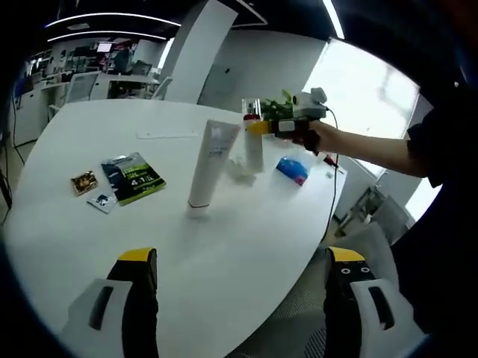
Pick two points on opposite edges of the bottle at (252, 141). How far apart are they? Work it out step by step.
Physical size ≈ 16.6 cm
Endpoints: (250, 98), (255, 173)
Size in pixels = sqrt((255 - 250)^2 + (173 - 98)^2) = 75 px
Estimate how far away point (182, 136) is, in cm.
55.2
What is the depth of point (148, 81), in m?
1.720
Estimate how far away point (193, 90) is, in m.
2.636
